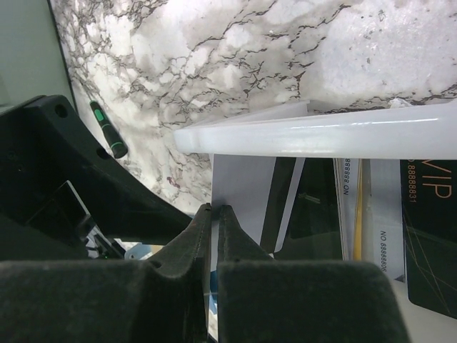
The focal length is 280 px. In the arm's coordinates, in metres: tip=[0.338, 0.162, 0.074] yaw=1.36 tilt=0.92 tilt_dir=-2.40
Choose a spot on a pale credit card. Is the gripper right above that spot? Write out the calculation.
Pale credit card: pixel (246, 190)
Where the gripper would land: (287, 178)
Gap right in the picture ≈ 0.009 m, after correcting for the viewing angle (in raw pixels, the point is left of the landing spot)
Gap up in the picture ≈ 0.011 m, after correcting for the viewing angle (in raw pixels, the point is below the landing spot)
Picture right, in the arm's axes = (cos(yaw), sin(yaw)) = (cos(1.36), sin(1.36)) = (0.209, 0.978)
Picture up, in the arm's axes = (-sin(yaw), cos(yaw)) = (-0.978, 0.209)
Move = gap right × picture right + gap up × picture up = 0.009 × (0.209, 0.978) + 0.011 × (-0.978, 0.209) = (-0.009, 0.011) m
Goal = tip + move = (0.338, 0.162) + (-0.009, 0.011) = (0.329, 0.173) m
Length of the move = √((-0.009)² + 0.011²) = 0.014 m
Lined up (within 0.02 m)? 0.014 < 0.02, so yes
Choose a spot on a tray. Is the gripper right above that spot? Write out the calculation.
Tray: pixel (321, 132)
Where the gripper would land: (287, 178)
Gap right in the picture ≈ 0.065 m
Gap up in the picture ≈ 0.058 m
Picture right, in the arm's axes = (cos(yaw), sin(yaw)) = (cos(1.36), sin(1.36)) = (0.209, 0.978)
Picture up, in the arm's axes = (-sin(yaw), cos(yaw)) = (-0.978, 0.209)
Move = gap right × picture right + gap up × picture up = 0.065 × (0.209, 0.978) + 0.058 × (-0.978, 0.209) = (-0.043, 0.076) m
Goal = tip + move = (0.338, 0.162) + (-0.043, 0.076) = (0.295, 0.238) m
Length of the move = √((-0.043)² + 0.076²) = 0.087 m
Lined up (within 0.02 m)? 0.087 ≥ 0.02, so no
